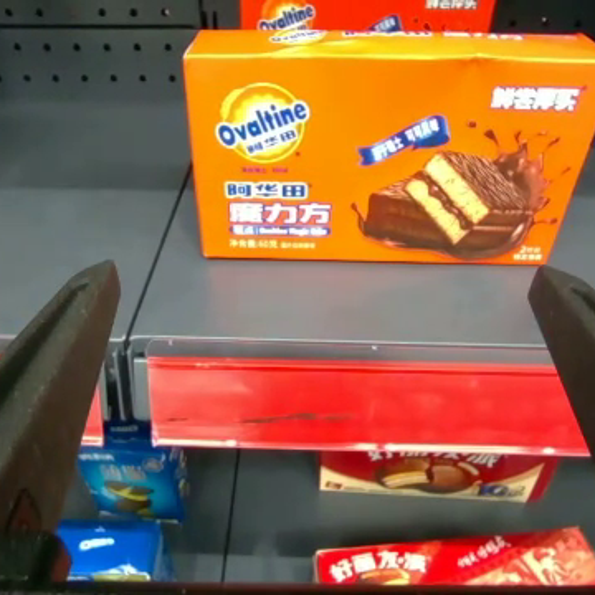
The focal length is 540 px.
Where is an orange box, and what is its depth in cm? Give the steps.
Location: (402, 141)
Edges: (190, 141), (588, 150)
Size in pixels = sqrt((588 - 190)**2 + (150 - 141)**2) = 398 px
Actual size ~ 17.6 cm
Depth = focal length * actual size / size in pixels = 540 * 17.6 / 398 = 23.9 cm
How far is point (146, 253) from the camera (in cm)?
28.9
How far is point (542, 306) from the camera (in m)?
0.118
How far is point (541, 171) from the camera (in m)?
0.243
